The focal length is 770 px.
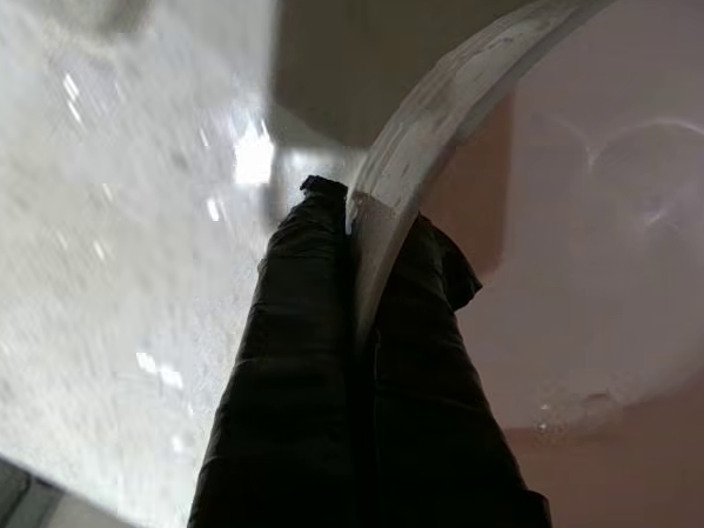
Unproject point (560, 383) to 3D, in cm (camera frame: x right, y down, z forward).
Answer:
(4.7, 2.8, 18.2)

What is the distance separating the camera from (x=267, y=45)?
24.8 centimetres

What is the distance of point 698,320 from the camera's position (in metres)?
0.178

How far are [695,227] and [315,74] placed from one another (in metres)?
0.128

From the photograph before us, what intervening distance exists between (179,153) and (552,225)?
0.139 meters

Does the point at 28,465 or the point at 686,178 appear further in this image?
the point at 28,465

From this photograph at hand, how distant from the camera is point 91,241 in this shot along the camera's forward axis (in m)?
0.269

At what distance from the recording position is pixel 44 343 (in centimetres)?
28.1

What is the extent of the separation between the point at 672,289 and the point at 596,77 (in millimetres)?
53

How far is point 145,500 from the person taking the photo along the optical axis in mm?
304

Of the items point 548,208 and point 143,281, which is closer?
point 548,208

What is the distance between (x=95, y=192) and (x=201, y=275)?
0.156 ft

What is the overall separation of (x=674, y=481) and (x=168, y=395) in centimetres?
18.1

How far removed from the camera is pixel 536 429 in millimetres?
184

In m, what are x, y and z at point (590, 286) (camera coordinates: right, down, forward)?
(0.052, 0.005, 0.174)

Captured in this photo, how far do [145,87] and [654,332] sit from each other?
17.1cm

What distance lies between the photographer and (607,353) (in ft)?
0.591

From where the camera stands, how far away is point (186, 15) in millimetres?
244

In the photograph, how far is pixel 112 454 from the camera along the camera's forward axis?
0.973 feet

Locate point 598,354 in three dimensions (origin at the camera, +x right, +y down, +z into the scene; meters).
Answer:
(0.055, 0.021, 0.180)
